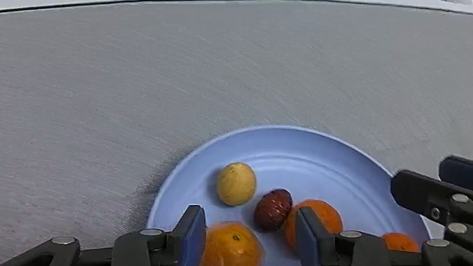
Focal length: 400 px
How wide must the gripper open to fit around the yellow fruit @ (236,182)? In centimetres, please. Approximately 2.6 cm.
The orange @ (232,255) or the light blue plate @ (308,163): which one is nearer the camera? That would be the orange.
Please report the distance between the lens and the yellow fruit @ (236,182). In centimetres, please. That's 25.7 cm.
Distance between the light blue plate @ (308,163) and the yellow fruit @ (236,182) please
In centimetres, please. About 6.9 cm, straight-line.
